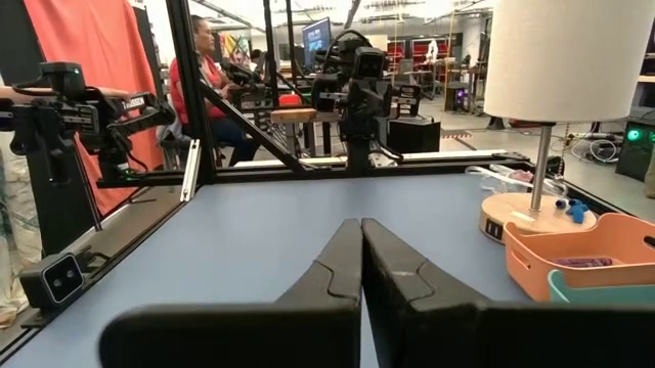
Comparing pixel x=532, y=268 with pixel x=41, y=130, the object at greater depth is pixel x=41, y=130.
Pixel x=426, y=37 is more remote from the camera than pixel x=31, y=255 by 2.80 m.
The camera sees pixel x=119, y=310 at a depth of 0.37 m.
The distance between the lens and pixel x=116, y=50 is 2.84 m.
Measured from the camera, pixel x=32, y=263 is 1.68 m away.
